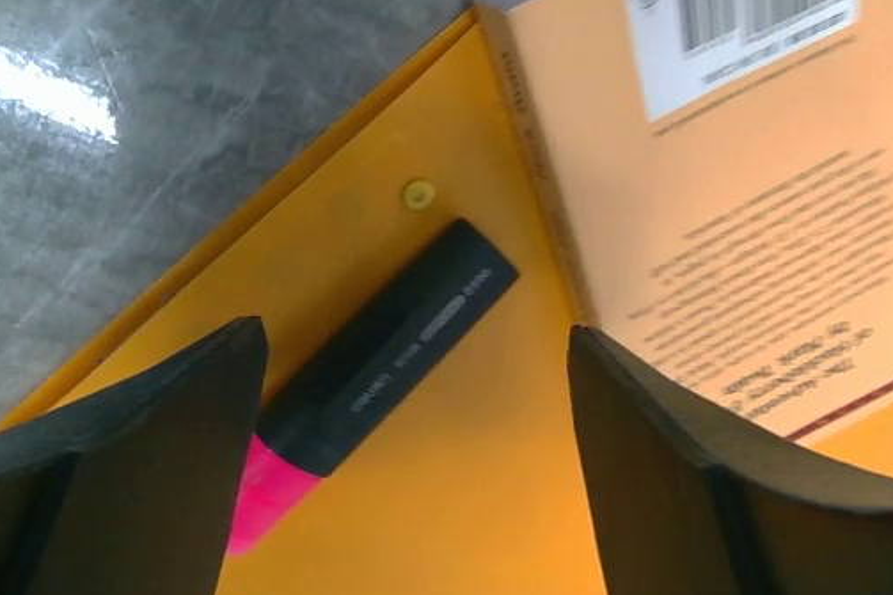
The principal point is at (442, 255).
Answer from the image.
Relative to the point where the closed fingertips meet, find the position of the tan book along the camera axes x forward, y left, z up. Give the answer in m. [0.006, -0.067, 0.060]
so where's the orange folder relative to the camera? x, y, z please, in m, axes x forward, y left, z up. [0.231, 0.001, -0.101]
